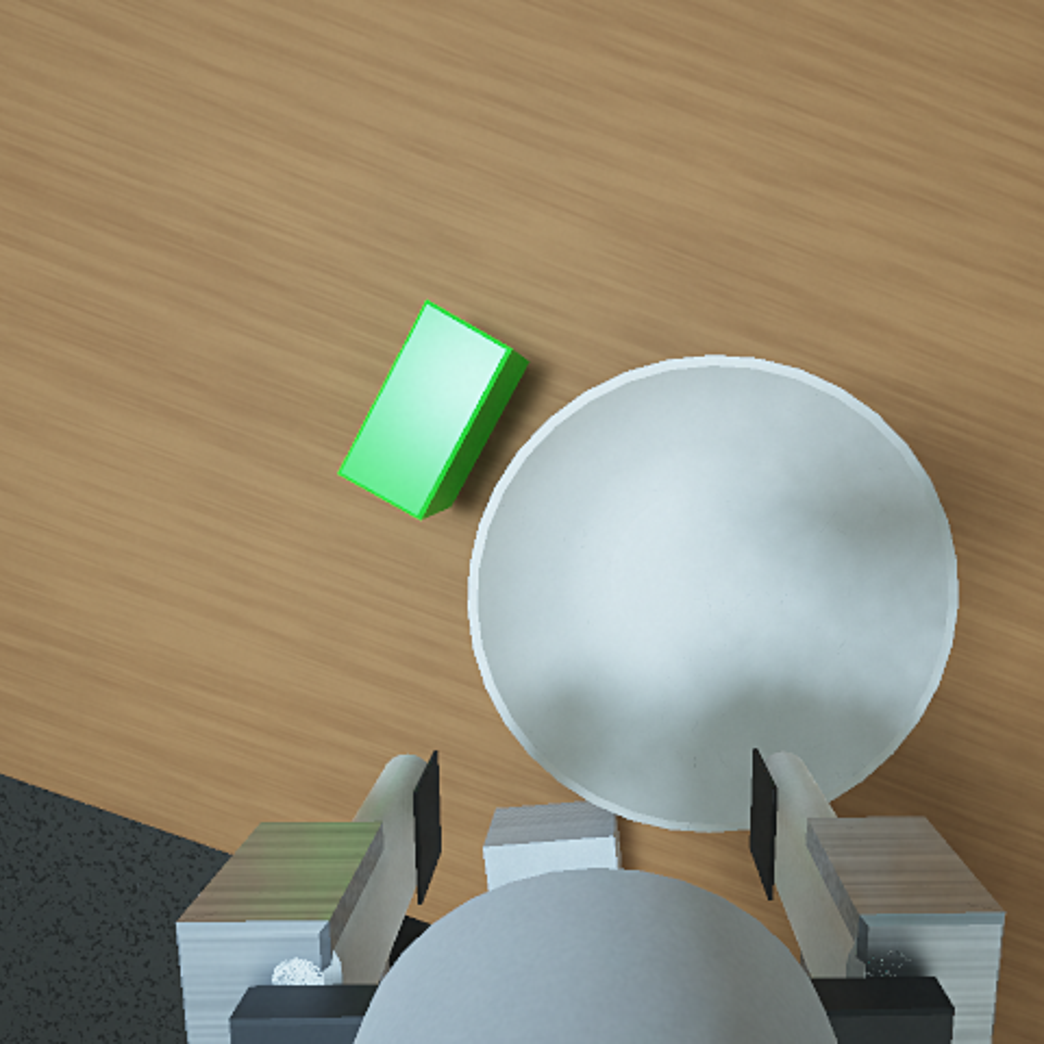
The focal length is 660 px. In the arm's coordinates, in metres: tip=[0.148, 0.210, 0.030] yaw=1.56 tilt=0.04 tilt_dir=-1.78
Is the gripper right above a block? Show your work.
Block: at (549, 840)
Where the gripper would land: (608, 642)
Offset right in the picture: about -0.021 m
Offset up in the picture: about -0.069 m
Picture right, in the arm's axes = (cos(yaw), sin(yaw)) = (cos(1.56), sin(1.56)) = (0.011, 1.000)
Picture up, in the arm's axes = (-sin(yaw), cos(yaw)) = (-1.000, 0.011)
Move = offset right * picture right + offset up * picture up = -0.021 * (0.011, 1.000) + (-0.069) * (-1.000, 0.011) = (0.069, -0.022) m
Goal = tip + move = (0.148, 0.210) + (0.069, -0.022) = (0.217, 0.188) m
Length of the move = sqrt(0.069^2 + (-0.022)^2) = 0.072 m
Lined up (within 0.02 m)? 0.072 >= 0.02, so no
